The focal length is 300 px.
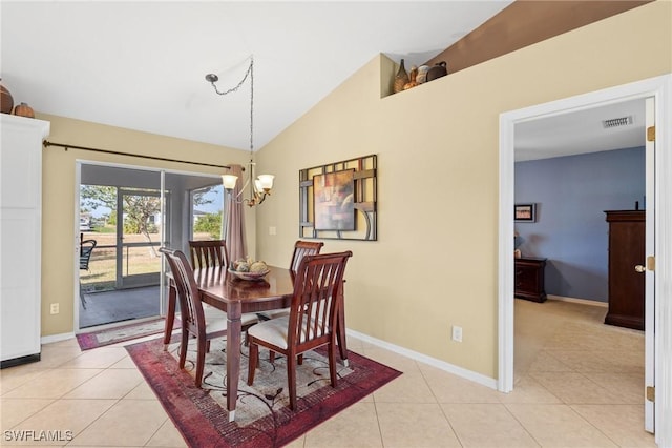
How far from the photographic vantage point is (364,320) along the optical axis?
3.36m

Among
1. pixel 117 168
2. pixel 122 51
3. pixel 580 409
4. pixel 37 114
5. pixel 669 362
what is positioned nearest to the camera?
pixel 669 362

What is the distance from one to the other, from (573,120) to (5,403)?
219 inches

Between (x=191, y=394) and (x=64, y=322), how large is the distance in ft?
7.18

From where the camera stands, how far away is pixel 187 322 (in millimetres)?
2498

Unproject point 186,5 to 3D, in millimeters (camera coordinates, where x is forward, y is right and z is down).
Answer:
(2312, -1139, -1659)

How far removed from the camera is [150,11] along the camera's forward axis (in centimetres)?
231

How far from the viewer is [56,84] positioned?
9.43 ft

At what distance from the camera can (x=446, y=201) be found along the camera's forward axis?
2.66 m

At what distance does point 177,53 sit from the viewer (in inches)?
108

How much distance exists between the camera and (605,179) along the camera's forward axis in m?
4.64

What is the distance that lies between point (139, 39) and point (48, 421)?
2870mm

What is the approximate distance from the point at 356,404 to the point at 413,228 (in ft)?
5.12

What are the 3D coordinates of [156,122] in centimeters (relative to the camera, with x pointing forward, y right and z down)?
(375, -221, -125)

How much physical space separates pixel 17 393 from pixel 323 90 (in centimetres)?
387

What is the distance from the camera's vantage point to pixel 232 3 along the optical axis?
7.73 ft

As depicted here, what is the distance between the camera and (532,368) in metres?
2.68

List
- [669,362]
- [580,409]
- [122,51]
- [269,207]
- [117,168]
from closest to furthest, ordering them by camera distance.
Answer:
1. [669,362]
2. [580,409]
3. [122,51]
4. [117,168]
5. [269,207]

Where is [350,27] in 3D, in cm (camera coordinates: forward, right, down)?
(276, 13, -178)

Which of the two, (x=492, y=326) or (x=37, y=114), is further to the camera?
(x=37, y=114)

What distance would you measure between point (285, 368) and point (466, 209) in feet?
6.79

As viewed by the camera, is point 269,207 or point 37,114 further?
point 269,207
